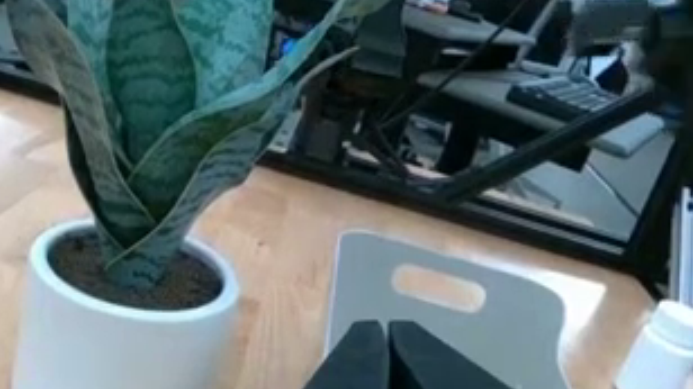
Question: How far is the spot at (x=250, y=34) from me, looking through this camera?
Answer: 314 millimeters

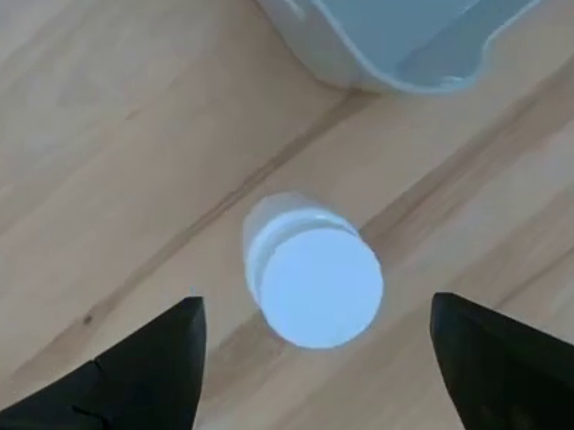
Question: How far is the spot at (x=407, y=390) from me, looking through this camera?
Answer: 225 millimeters

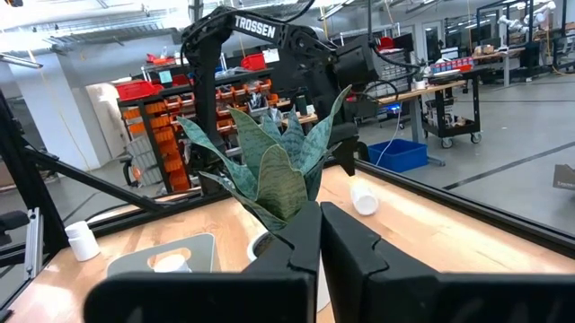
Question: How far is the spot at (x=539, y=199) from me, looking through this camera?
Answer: 1923 millimeters

